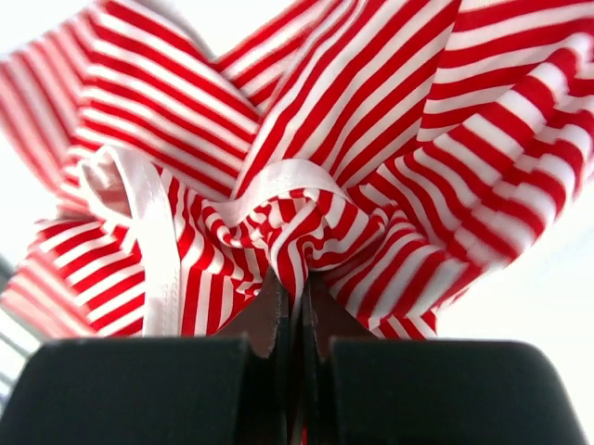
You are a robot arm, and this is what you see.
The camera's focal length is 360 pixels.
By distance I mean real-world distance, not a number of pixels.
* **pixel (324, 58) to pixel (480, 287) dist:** 4.9 in.
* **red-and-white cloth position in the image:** (305, 139)
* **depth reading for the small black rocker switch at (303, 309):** No small black rocker switch visible.
